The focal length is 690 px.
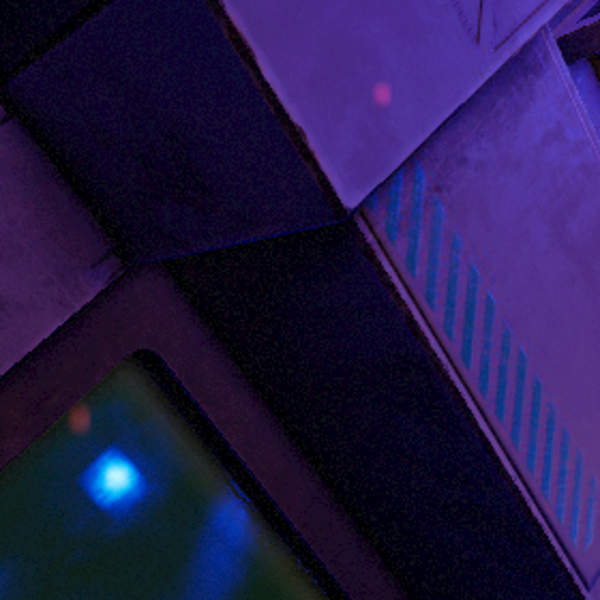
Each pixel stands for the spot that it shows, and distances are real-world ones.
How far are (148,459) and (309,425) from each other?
0.42 metres

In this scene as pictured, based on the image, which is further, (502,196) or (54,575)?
(54,575)

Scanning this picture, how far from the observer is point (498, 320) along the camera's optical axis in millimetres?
1391

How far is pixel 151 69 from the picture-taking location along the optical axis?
38.0 inches

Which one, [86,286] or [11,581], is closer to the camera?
[86,286]

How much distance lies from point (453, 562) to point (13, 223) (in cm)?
132

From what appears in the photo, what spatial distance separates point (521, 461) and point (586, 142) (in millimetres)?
690

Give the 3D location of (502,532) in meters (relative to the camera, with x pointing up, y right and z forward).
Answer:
(-0.50, 0.43, 1.59)

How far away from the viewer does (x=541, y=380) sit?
4.86ft

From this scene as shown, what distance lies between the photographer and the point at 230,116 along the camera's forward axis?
95cm

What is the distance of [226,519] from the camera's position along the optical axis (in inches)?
75.4

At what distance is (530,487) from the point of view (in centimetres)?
149

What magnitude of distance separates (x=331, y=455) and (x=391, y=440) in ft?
0.77

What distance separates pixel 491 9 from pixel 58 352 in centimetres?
106

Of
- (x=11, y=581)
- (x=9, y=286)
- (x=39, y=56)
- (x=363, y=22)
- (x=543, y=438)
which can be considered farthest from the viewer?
(x=11, y=581)

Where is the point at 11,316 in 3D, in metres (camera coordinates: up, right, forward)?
(-0.03, -0.54, 1.25)

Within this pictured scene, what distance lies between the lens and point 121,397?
1.71 meters

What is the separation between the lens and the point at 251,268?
1389 mm

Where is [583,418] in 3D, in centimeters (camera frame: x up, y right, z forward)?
(-25, 61, 157)

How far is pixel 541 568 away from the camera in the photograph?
161 centimetres

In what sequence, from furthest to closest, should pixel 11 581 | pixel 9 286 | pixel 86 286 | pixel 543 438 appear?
pixel 11 581, pixel 543 438, pixel 86 286, pixel 9 286

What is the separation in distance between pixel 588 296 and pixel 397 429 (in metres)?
0.51

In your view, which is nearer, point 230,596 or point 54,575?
point 54,575
